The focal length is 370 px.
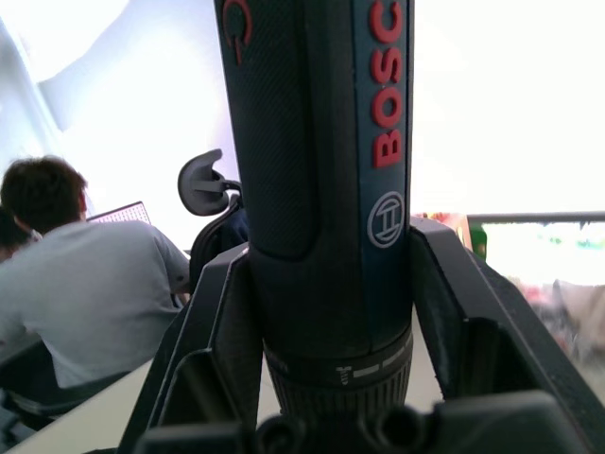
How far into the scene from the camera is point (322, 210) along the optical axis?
0.215ft

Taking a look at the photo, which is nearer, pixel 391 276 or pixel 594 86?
pixel 391 276

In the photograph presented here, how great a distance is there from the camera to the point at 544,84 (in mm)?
555

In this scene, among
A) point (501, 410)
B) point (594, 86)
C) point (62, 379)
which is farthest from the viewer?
point (62, 379)

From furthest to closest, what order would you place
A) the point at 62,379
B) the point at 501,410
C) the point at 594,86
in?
1. the point at 62,379
2. the point at 594,86
3. the point at 501,410

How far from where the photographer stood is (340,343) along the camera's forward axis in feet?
0.256

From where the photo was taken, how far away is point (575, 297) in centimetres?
40.1

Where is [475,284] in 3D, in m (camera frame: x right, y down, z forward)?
(0.030, 0.010, 0.063)

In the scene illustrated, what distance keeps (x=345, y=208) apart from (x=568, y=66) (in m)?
0.641

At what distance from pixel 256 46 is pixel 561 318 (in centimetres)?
46.0

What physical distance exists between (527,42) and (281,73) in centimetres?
64.8

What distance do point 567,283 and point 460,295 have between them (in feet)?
1.480

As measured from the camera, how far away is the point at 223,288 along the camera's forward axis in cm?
7.3

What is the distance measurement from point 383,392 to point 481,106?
0.655m

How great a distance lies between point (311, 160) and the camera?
0.063 metres

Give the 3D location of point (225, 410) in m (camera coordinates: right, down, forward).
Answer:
(-0.013, 0.033, 0.064)

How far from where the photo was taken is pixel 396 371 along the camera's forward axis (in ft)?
0.283

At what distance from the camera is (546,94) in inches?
21.95

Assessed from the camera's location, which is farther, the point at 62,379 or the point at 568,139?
the point at 62,379

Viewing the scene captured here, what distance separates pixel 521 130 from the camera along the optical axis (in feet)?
1.970

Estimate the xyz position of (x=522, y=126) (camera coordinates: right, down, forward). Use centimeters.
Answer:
(36.0, -16.1, 59.7)

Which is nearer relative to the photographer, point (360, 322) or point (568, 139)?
point (360, 322)

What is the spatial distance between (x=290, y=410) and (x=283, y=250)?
0.045 m
